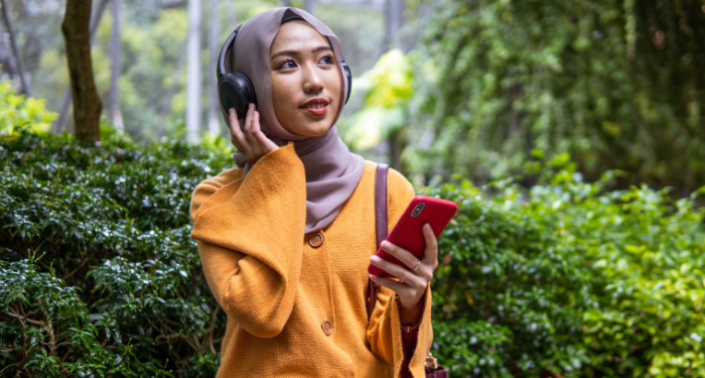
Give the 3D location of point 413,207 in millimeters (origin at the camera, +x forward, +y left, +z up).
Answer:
(1102, -133, -39)

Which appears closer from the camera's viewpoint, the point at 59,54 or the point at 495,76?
the point at 495,76

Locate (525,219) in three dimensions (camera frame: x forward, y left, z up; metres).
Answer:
(2.97, -1.01, -0.18)

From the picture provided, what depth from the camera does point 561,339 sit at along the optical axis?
272 centimetres

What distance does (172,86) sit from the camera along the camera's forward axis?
22.8 metres

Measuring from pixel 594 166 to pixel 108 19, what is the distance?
2194 centimetres

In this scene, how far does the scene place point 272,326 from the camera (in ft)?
3.99

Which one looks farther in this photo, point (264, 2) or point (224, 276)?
point (264, 2)

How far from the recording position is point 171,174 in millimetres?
2498

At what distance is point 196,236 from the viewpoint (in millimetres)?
1280

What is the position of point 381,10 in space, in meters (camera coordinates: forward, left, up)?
(29.06, -1.65, 10.24)

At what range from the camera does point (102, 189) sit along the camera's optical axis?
2342mm

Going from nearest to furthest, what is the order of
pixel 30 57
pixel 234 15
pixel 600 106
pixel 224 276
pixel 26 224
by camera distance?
pixel 224 276 → pixel 26 224 → pixel 600 106 → pixel 30 57 → pixel 234 15

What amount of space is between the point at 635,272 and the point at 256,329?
8.39 feet

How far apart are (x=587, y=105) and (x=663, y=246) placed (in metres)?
3.36

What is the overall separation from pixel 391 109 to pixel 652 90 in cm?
631

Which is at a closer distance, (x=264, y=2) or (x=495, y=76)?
(x=495, y=76)

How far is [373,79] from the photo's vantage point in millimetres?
11375

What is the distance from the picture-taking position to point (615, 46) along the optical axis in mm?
5617

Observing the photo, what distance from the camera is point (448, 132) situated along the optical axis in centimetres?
714

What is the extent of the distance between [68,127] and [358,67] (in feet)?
77.4

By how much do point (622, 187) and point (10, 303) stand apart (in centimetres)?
795

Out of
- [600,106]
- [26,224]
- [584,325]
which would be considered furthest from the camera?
[600,106]
